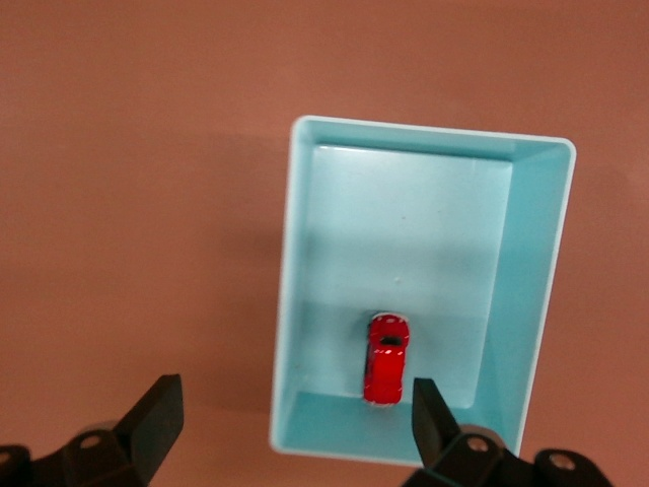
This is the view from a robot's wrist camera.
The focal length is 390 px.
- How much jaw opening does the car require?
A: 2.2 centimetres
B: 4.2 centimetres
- B
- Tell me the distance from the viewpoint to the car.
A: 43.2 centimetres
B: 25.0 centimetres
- A
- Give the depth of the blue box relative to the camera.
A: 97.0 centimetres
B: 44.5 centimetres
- B
